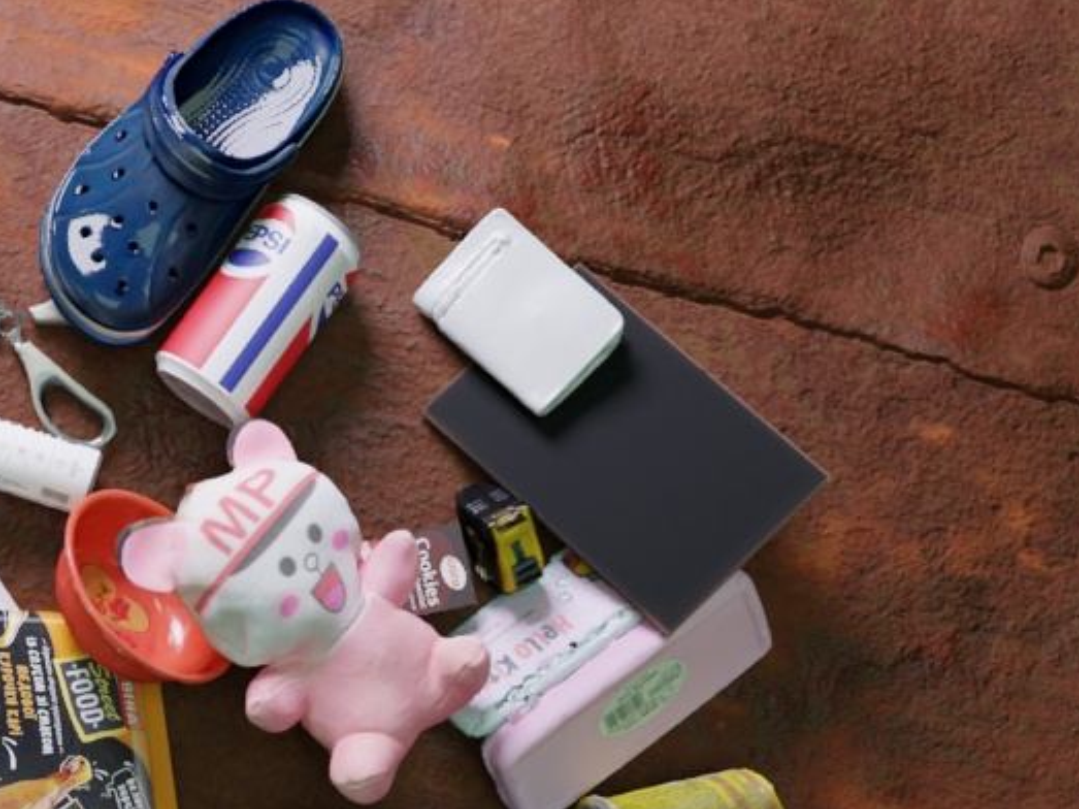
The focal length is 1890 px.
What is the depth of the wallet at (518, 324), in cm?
117.5
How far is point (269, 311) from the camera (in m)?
1.11
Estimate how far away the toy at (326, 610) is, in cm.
109.5
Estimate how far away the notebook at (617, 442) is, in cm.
116.2
